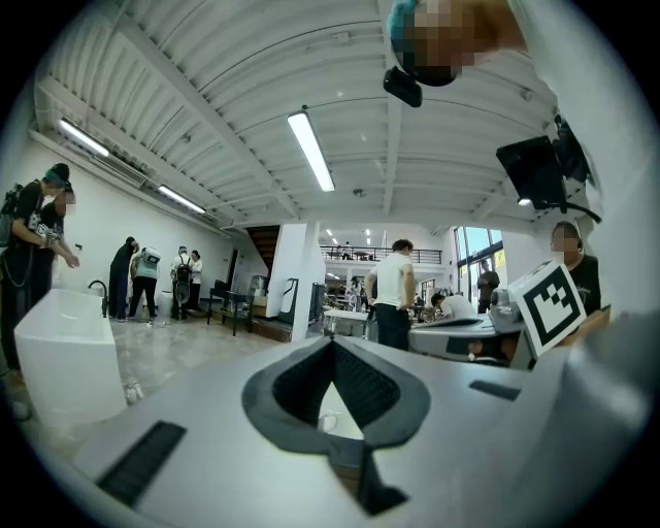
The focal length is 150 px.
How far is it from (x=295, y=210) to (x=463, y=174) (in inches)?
106.96

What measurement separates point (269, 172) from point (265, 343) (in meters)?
2.75

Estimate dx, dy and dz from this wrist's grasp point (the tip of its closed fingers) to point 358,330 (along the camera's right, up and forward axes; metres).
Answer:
(0.400, -0.974, 2.140)

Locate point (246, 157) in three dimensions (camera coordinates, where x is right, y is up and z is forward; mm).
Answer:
(-1024, 1289, 1532)

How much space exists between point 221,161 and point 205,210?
1369 mm

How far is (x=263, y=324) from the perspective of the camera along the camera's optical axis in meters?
2.78

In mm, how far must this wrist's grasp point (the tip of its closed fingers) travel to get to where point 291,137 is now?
1954

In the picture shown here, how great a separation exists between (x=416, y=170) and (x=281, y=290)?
126.30 inches

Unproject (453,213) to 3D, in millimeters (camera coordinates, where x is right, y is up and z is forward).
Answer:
(2147, 876, 2272)

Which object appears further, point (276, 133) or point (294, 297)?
point (294, 297)

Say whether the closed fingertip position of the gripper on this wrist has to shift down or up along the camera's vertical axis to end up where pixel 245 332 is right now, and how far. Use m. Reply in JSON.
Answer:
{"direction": "down", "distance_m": 1.312}

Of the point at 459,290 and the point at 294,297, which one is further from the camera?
the point at 459,290

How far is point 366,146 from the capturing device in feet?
4.72

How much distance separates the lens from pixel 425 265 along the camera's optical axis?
18.863 ft

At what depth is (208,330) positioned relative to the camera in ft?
7.39

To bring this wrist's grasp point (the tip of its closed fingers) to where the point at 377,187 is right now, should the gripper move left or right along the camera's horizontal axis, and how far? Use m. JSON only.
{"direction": "right", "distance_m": 0.662}

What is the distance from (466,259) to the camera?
485.2cm

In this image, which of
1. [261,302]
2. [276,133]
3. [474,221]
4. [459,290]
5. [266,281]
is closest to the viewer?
[276,133]

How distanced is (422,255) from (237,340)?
21.529ft

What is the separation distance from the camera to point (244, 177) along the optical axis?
202.8 centimetres

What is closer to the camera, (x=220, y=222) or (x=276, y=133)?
(x=276, y=133)

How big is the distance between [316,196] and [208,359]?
2.81 metres

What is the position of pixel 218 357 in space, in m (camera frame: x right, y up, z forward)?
(-1.449, -1.202, 1.547)

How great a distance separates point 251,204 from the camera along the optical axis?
110.36 inches

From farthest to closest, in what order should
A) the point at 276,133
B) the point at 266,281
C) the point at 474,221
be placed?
the point at 266,281 → the point at 474,221 → the point at 276,133

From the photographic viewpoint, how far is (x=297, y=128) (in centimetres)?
106.2

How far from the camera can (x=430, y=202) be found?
2.22m
